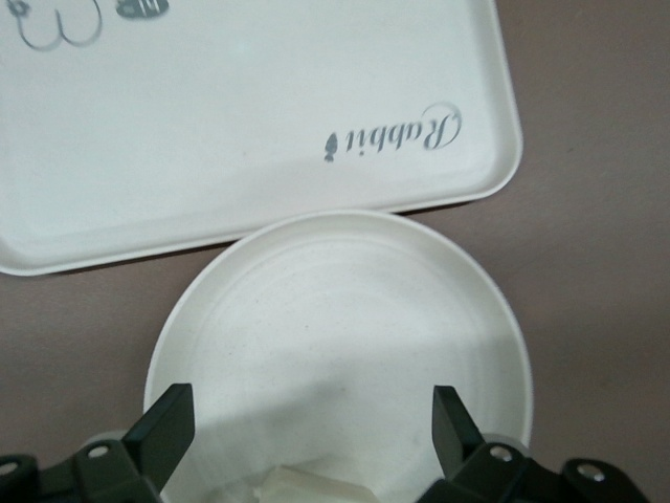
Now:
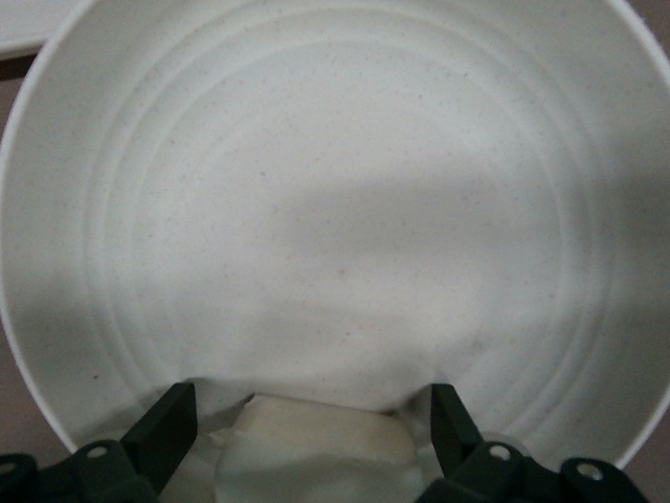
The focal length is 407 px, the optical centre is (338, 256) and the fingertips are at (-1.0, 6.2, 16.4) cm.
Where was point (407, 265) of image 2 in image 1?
[381, 388]
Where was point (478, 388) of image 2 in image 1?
[414, 472]
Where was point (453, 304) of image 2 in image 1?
[404, 415]
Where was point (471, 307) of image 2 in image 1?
[414, 417]
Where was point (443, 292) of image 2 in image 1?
[400, 406]
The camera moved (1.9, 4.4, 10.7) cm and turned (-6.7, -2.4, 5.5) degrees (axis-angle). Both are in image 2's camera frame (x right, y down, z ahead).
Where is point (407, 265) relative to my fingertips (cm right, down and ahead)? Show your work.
Match in image 1: (381, 388)
Lens distortion: small
Corrected for the turn = (381, 388) rotated by (6.7, 2.4, -5.5) degrees = (407, 332)
Parallax in y = 332 - 265 = 67 px
Pixels from centre = 332 - 256 = 76 px
Depth = (focal length * move down - pixels from centre * move ahead) / parallax = (407 * 4.4 - 76 * 10.7) / 67 = (1790.8 - 813.2) / 67 = 977.6 / 67 = 14.6 cm
Right of the camera = (x - centre x) * depth / focal length = (407 - 338) * 14.6 / 407 = 2.5 cm
Down from the camera = (y - centre y) * depth / focal length = (265 - 256) * 14.6 / 407 = 0.3 cm
Offset = (right, down, depth) - fingertips = (2.5, 0.3, 14.6) - (-1.0, 6.2, 16.4) = (3.5, -5.9, -1.8) cm
Between the fingers? no
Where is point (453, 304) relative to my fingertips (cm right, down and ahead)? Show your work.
Match in image 1: (404, 415)
Lens distortion: small
Corrected for the turn = (404, 415) rotated by (6.7, 2.4, -5.5) degrees = (431, 356)
Parallax in y = 356 - 304 = 52 px
Pixels from centre = 356 - 256 = 100 px
Depth = (focal length * move down - pixels from centre * move ahead) / parallax = (407 * 4.4 - 100 * 10.7) / 52 = (1790.8 - 1070) / 52 = 720.8 / 52 = 13.9 cm
Right of the camera = (x - centre x) * depth / focal length = (453 - 338) * 13.9 / 407 = 3.9 cm
Down from the camera = (y - centre y) * depth / focal length = (304 - 256) * 13.9 / 407 = 1.6 cm
Offset = (right, down, depth) - fingertips = (3.9, 1.6, 13.9) - (-1.0, 6.2, 16.4) = (4.9, -4.6, -2.5) cm
Between the fingers? no
